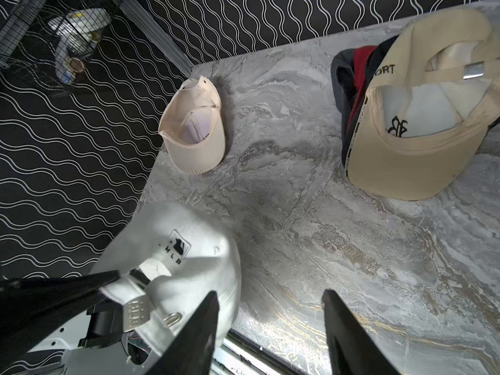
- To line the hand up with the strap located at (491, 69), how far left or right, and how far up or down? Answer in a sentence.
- It needs 29.6 cm to the right and 9.0 cm up.
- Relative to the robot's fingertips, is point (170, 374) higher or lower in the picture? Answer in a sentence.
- Point (170, 374) is lower in the picture.
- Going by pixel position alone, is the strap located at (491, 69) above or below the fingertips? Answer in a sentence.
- In the image, the strap located at (491, 69) is above the fingertips.
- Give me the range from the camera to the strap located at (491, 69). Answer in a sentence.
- I'd say 28.5 cm.
